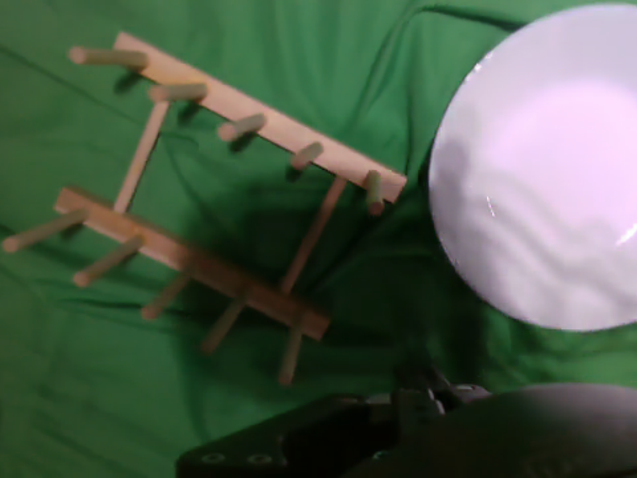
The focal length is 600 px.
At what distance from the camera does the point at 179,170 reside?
0.425m

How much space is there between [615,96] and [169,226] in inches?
12.43

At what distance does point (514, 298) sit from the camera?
1.356 ft

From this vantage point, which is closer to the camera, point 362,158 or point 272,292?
point 362,158

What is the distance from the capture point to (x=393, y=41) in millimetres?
390

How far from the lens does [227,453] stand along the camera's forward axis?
108 millimetres

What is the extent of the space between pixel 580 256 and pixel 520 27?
160 mm

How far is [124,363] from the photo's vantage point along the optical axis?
18.24 inches

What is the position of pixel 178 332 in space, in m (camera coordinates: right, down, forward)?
(-0.106, 0.071, 0.454)

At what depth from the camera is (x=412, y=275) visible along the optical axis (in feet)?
1.421

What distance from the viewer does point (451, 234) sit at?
0.402 metres

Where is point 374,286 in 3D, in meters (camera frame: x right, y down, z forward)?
(0.041, 0.034, 0.437)

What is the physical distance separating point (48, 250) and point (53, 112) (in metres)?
0.101

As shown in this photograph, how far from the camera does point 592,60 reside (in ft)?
1.255

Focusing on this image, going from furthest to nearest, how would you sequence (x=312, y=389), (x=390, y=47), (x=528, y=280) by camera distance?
1. (x=312, y=389)
2. (x=528, y=280)
3. (x=390, y=47)

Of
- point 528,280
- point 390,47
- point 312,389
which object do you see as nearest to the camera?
point 390,47

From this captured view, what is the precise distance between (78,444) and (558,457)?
48.2 cm

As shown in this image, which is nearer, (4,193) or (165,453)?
(4,193)

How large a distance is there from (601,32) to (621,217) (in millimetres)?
124

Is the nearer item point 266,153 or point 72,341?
point 266,153

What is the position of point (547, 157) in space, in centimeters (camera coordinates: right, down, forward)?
(15.4, -5.5, 40.7)

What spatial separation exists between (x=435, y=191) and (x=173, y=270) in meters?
0.197

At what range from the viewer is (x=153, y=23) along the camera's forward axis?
40.5 cm
